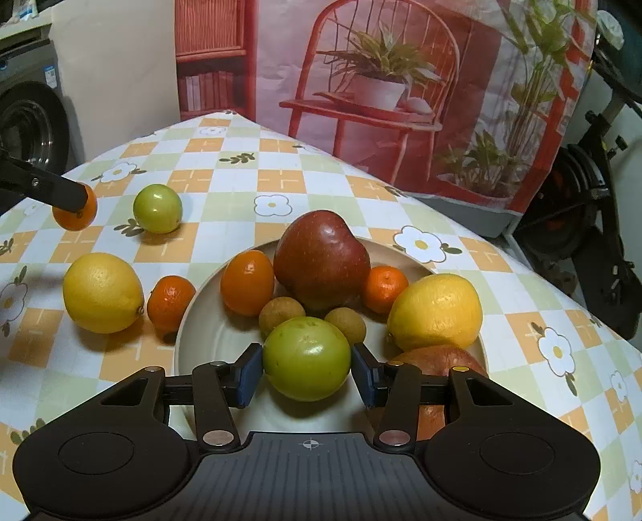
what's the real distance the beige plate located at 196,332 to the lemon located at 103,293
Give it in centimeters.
Roughly 6.6 cm
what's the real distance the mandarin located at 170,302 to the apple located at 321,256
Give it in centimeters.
Roughly 9.8 cm
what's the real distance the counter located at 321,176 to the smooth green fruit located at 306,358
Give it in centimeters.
Roughly 27.8 cm
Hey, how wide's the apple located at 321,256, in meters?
Roughly 0.054 m
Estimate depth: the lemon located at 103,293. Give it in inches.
Roughly 6.1 in
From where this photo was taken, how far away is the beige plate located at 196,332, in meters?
Roughly 0.175 m
